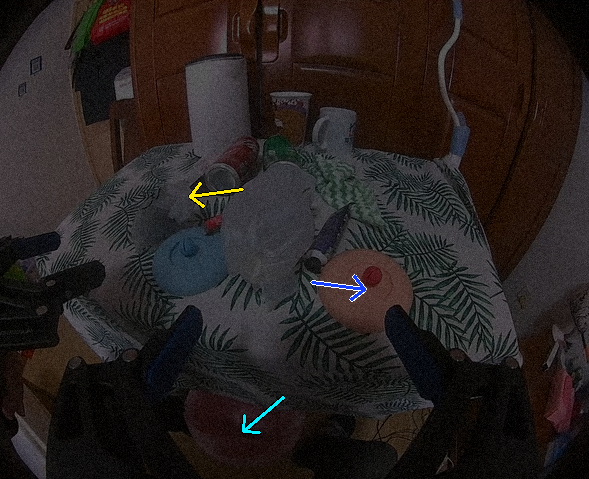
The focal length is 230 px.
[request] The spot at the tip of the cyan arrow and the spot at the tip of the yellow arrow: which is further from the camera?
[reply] the spot at the tip of the cyan arrow
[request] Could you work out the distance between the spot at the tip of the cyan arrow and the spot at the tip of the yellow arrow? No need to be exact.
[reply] I'd say 0.71 m.
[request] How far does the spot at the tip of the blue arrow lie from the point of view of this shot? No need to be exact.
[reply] About 0.20 m.
